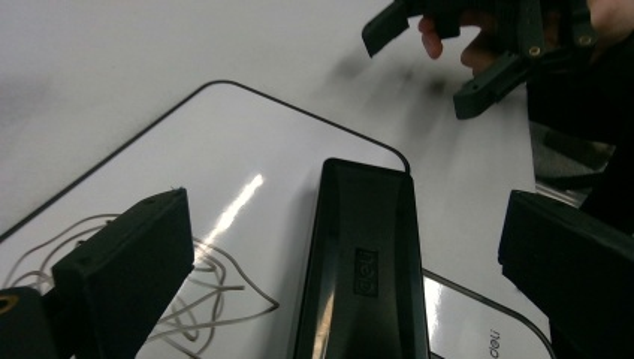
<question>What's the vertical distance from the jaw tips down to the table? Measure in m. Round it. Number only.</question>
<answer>0.06</answer>
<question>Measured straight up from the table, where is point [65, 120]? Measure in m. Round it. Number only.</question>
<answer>0.00</answer>
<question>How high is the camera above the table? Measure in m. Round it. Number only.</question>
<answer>0.15</answer>
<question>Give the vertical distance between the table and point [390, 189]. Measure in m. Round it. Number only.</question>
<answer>0.03</answer>
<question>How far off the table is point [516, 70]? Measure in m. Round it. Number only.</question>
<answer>0.07</answer>
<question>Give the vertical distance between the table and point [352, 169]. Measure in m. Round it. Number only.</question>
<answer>0.03</answer>
